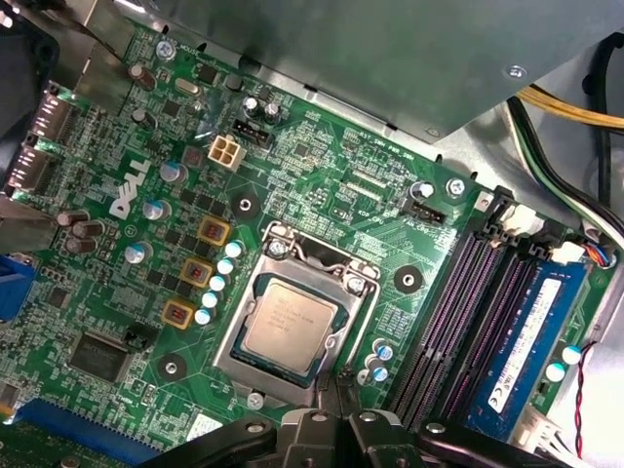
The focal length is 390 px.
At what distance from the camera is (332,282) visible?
0.520 ft

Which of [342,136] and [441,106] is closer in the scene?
[441,106]

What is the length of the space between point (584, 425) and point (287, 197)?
0.562ft

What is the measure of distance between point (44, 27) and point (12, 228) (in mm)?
68

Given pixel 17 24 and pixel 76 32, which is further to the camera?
pixel 76 32

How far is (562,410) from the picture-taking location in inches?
6.68

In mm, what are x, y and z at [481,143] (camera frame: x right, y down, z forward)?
(76, -43, 172)

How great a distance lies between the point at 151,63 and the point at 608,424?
0.259 m

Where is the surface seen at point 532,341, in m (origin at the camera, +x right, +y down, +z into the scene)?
(0.082, 0.038, 0.142)

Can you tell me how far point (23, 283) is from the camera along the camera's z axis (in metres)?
0.155

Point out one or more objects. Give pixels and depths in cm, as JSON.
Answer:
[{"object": "motherboard socket", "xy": [237, 336], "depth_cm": 15.7}]

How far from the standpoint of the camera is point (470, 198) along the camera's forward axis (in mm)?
163

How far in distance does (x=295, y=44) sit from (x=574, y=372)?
182mm

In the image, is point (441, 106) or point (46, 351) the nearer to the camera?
point (441, 106)

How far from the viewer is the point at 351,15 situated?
103mm

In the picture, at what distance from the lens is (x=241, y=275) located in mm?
158

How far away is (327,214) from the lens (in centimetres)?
16.2

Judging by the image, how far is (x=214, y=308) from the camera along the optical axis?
0.158m
